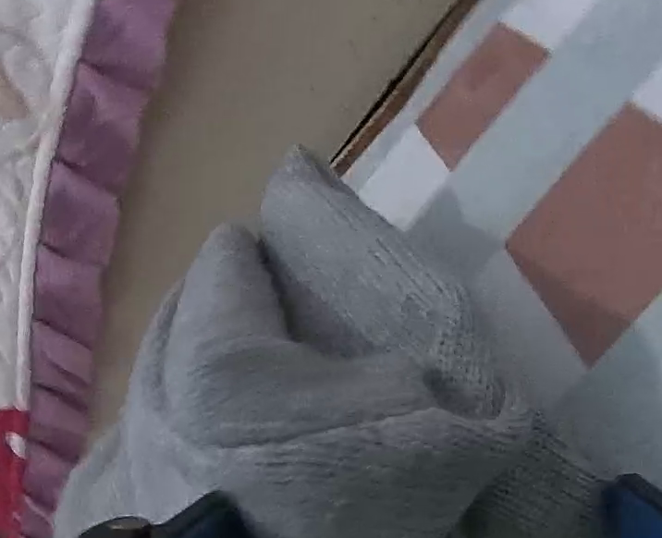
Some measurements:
Can you see whether point 479,152 or point 210,19 is farther from the camera? Tell me briefly. Looks like point 210,19.
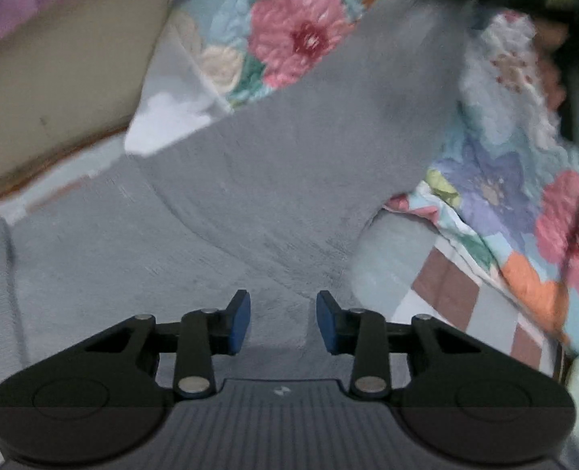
Can you see whether point 525,263 or point 145,2 is farther from the camera? Tell me briefly. Looks like point 525,263.
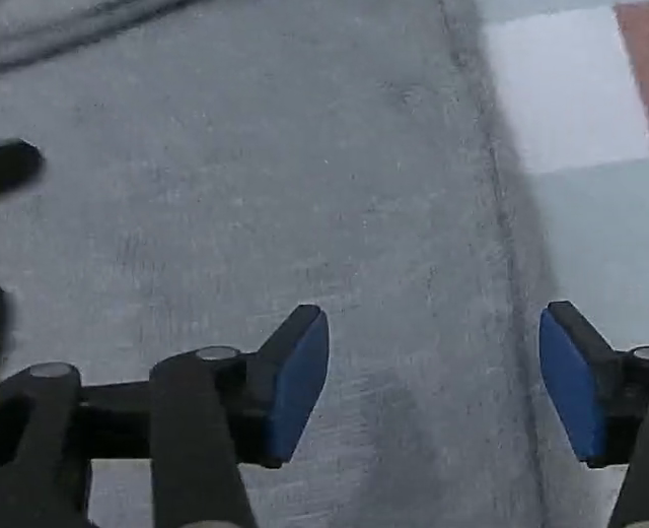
Can you see whether point 191,443 or point 421,482 is farther from the camera? Tell me briefly. Looks like point 421,482.
